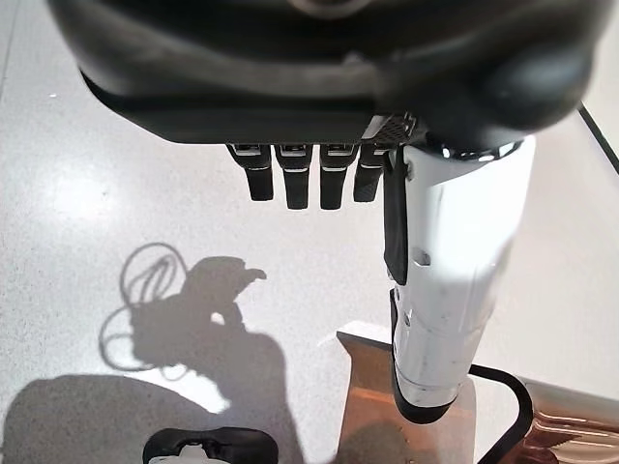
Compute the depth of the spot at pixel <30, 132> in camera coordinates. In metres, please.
Somewhere near 0.506m.
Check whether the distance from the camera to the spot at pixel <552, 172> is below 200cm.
Yes.
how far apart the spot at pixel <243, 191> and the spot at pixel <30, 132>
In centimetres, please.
Roughly 34.6cm.
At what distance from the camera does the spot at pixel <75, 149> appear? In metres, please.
I'd say 0.521m.
